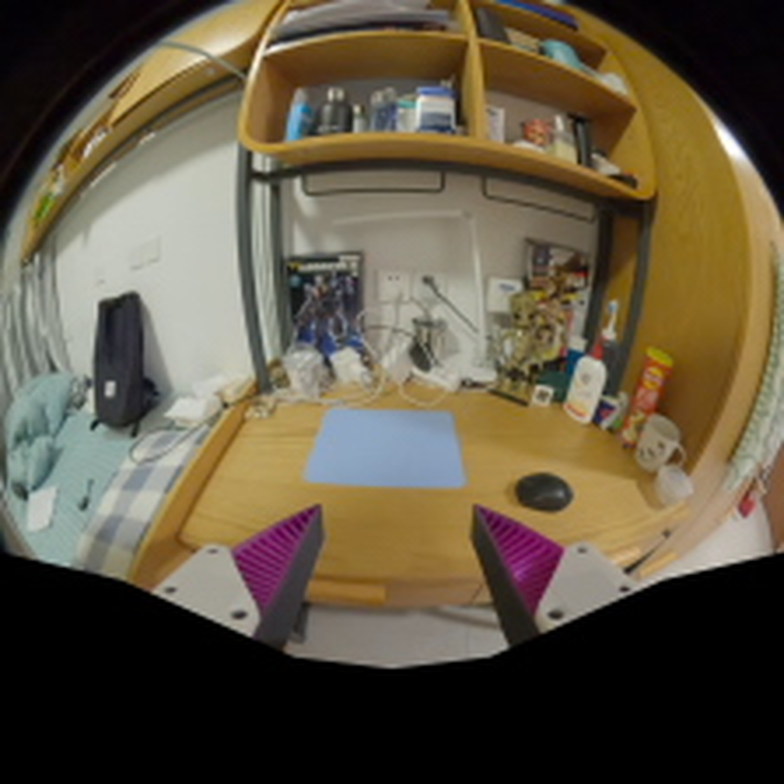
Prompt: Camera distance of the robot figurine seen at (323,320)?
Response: 74 cm.

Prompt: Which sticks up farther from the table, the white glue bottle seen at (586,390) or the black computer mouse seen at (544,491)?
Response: The white glue bottle.

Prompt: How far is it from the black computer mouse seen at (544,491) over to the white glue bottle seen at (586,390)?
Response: 29 cm.

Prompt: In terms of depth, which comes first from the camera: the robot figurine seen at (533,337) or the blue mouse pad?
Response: The blue mouse pad.

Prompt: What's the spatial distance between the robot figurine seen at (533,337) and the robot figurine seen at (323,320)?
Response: 54 cm.

